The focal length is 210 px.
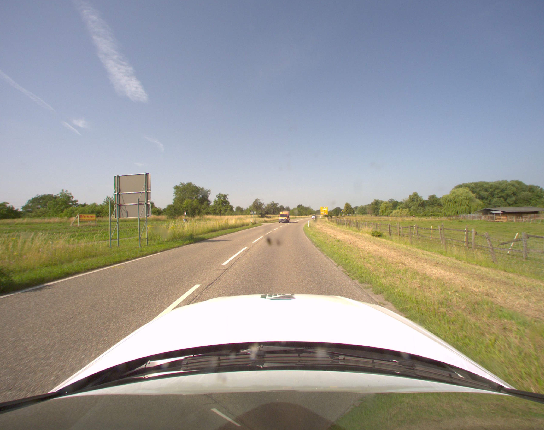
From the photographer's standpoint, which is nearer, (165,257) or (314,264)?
(314,264)

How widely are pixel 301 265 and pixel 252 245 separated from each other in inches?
201

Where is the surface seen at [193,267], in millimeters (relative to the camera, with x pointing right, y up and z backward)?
(-2369, -1580, -6289)

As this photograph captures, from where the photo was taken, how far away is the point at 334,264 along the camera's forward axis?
666 cm

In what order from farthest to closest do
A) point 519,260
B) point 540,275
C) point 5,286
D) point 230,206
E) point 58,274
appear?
point 230,206, point 519,260, point 540,275, point 58,274, point 5,286

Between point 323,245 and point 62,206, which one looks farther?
point 62,206

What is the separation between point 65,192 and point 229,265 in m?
95.2

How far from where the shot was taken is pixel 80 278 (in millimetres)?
5346

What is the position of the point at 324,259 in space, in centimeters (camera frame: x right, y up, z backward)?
(189, -156, -737)

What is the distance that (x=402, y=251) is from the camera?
35.3 feet

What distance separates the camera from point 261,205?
77.4m

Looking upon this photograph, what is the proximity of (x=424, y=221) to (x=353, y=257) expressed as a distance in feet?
256

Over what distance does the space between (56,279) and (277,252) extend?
670 centimetres

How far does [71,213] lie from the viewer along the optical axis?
57.4 meters

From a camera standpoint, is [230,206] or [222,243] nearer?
[222,243]

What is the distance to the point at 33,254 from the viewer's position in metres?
6.71

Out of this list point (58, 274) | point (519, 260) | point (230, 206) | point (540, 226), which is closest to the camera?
point (58, 274)

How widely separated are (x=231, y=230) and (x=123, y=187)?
1111 cm

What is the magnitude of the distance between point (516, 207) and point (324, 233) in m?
86.3

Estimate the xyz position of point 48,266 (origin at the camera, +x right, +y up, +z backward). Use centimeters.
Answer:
(-605, -137, -569)

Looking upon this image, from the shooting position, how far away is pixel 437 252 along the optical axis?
425 inches

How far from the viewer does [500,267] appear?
25.1 ft

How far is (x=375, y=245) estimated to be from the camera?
500 inches
